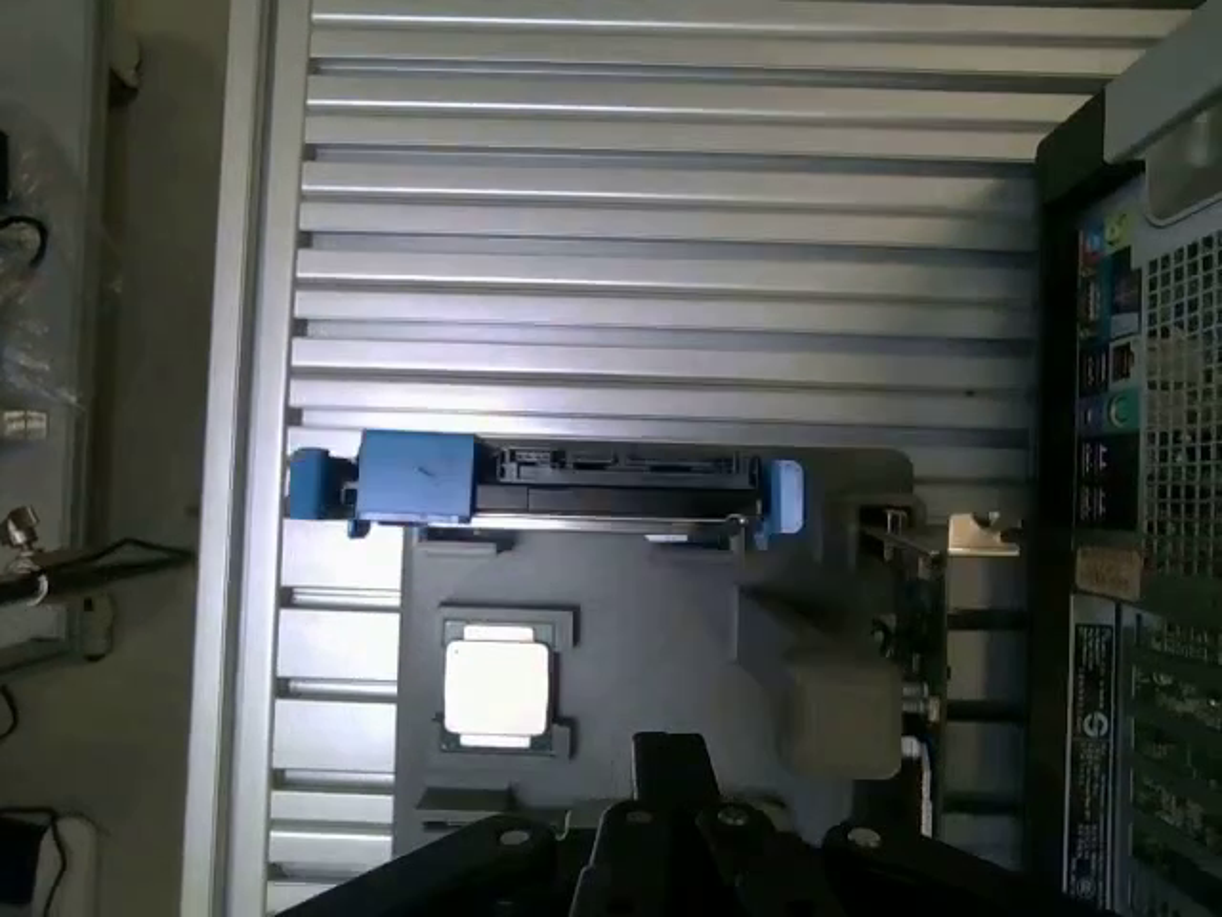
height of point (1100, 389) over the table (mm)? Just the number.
33
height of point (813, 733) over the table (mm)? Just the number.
147
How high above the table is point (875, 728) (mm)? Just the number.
147
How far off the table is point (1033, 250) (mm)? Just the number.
0
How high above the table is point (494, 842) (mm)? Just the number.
230
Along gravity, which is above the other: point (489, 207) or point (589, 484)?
point (589, 484)
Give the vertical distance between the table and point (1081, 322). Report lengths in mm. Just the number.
23
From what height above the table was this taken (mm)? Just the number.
330
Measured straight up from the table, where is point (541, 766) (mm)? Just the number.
17
